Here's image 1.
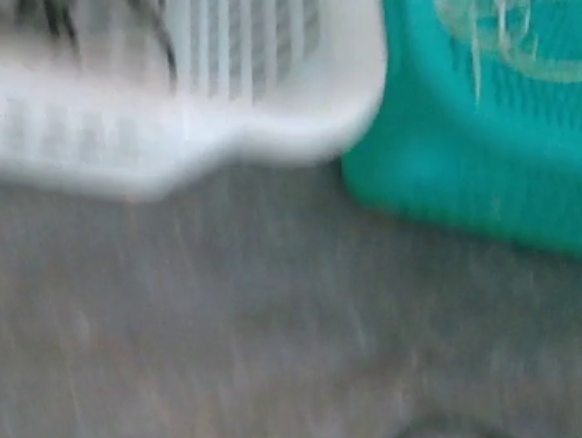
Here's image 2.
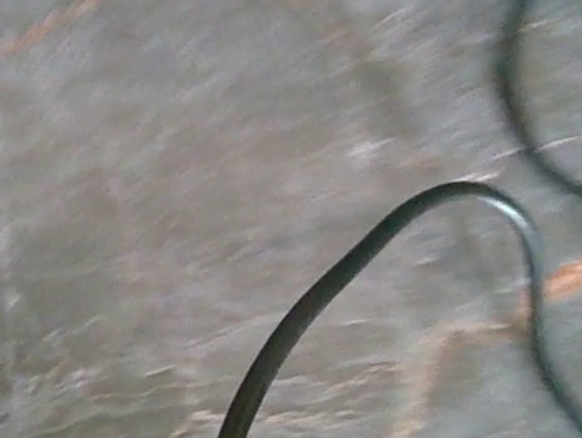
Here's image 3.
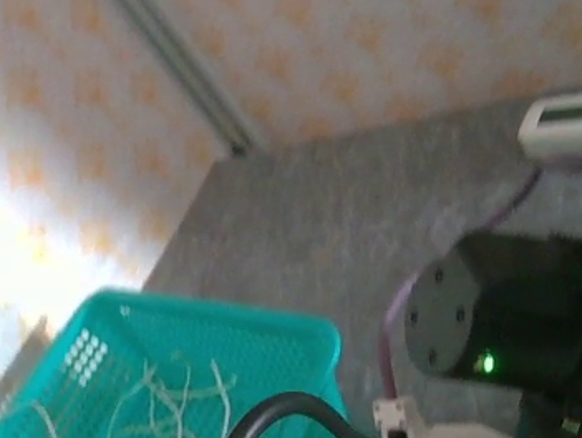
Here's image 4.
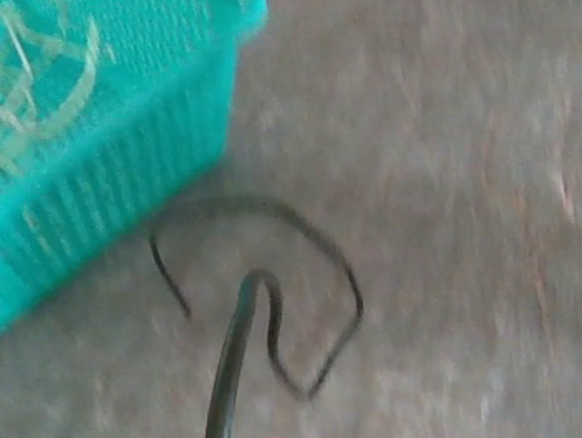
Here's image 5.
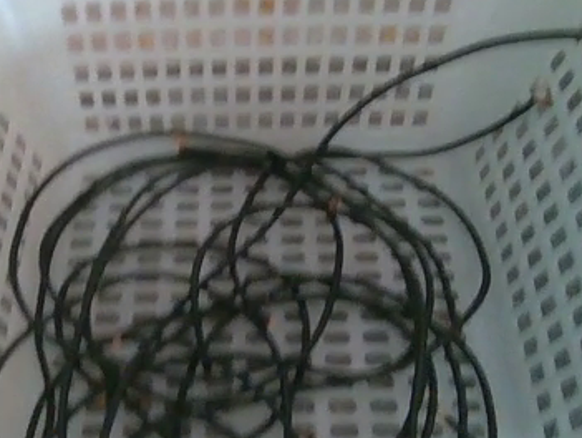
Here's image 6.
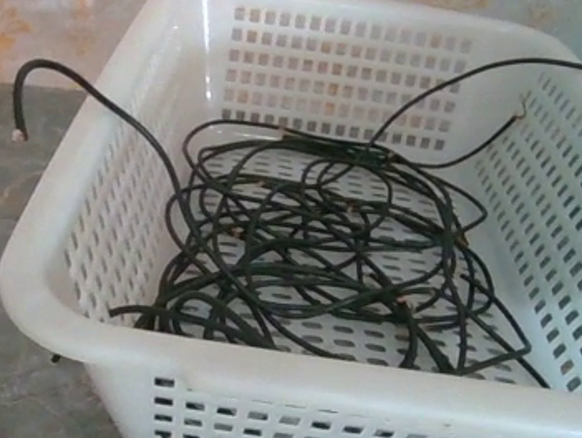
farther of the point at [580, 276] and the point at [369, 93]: point at [369, 93]
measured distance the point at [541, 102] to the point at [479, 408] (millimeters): 297
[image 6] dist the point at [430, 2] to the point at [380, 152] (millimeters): 141
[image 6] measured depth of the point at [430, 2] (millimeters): 527
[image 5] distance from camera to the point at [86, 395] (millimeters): 236
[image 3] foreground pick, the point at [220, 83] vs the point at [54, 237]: point at [54, 237]
